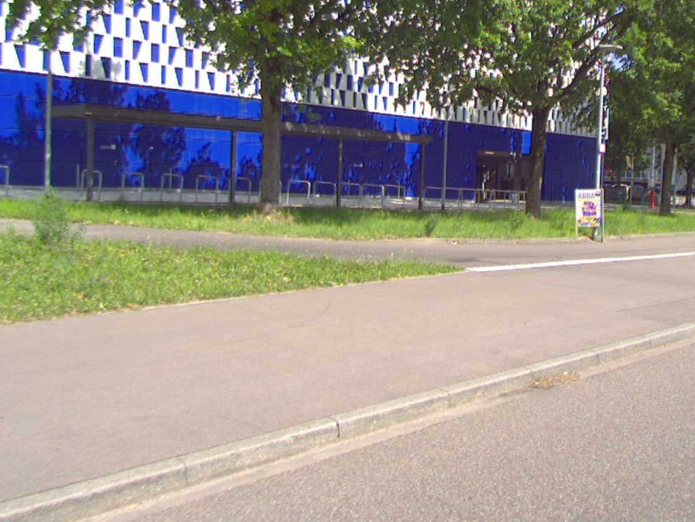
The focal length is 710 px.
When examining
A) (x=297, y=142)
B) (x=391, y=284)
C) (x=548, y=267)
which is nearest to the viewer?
(x=391, y=284)

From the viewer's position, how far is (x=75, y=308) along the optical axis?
6.95m

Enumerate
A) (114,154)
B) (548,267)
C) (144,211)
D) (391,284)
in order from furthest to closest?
(114,154) → (144,211) → (548,267) → (391,284)

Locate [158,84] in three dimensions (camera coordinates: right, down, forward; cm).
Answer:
(-719, -655, 2753)

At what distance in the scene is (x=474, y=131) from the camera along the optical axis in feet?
133

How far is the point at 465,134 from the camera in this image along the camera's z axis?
40.2m

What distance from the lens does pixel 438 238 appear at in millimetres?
14083

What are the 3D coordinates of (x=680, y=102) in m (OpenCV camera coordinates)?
(13.46, -6.11, 27.01)

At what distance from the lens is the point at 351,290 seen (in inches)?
334

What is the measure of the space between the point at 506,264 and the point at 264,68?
772 cm

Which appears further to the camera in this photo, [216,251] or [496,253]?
[496,253]

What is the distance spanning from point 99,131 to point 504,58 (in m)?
14.9

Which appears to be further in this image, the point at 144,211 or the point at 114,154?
the point at 114,154

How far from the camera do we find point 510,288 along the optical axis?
9032 mm

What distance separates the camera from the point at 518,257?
1221cm

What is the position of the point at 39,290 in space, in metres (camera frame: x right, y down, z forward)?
(-3.01, 0.26, 7.34)

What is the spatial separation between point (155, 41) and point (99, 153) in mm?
4650

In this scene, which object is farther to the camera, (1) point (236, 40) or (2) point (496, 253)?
(1) point (236, 40)

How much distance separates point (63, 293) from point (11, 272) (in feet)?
2.39

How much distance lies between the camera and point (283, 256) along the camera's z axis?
392 inches

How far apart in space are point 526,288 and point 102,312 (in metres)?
5.07

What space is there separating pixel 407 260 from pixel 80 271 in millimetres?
4340

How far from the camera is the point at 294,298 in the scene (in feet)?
25.9
